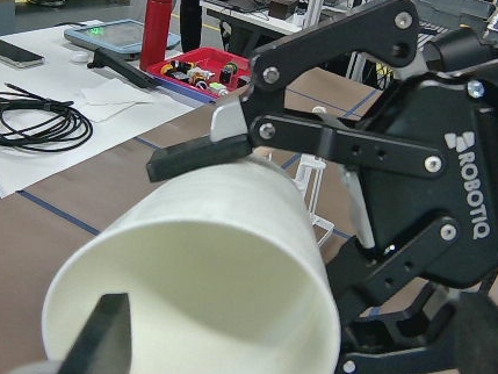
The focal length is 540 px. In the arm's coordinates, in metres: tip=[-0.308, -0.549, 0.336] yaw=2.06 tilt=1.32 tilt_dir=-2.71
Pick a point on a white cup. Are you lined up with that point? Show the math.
White cup: pixel (214, 258)
Where the gripper would land if lowered vertically: (281, 364)
Error right in the picture ≈ -0.027 m
Error up in the picture ≈ 0.021 m
Picture right, in the arm's axes = (cos(yaw), sin(yaw)) = (cos(2.06), sin(2.06)) = (-0.470, 0.883)
Picture up, in the arm's axes = (-sin(yaw), cos(yaw)) = (-0.883, -0.470)
Move = error right * picture right + error up * picture up = -0.027 * (-0.470, 0.883) + 0.021 * (-0.883, -0.470) = (-0.006, -0.034) m
New position = tip + move = (-0.308, -0.549) + (-0.006, -0.034) = (-0.314, -0.583) m
Length of the move = sqrt((-0.006)^2 + (-0.034)^2) = 0.035 m
Lined up (within 0.02 m)? 0.035 >= 0.02, so no
